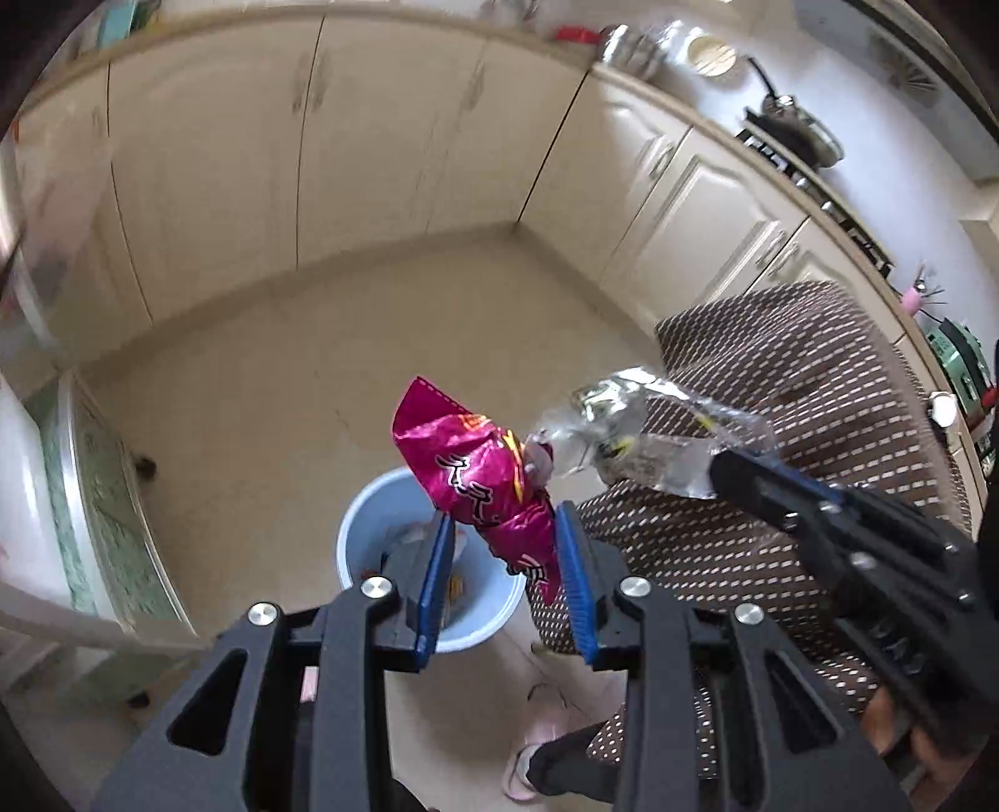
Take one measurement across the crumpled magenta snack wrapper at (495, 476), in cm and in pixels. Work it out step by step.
True span ≈ 3.3 cm
Edges: (457, 521), (523, 445)
Span in the image = √((523 − 457)² + (521 − 445)²) = 101 px
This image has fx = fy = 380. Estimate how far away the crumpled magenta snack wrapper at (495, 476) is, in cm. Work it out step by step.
Distance = focal length × true span ÷ span in the image = 380 × 3.3 ÷ 101 = 12.4 cm
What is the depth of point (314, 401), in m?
0.790
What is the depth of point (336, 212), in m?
0.822
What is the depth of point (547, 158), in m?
1.137
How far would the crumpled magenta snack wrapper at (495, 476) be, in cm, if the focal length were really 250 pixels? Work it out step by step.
Distance = focal length × true span ÷ span in the image = 250 × 3.3 ÷ 101 = 8.2 cm
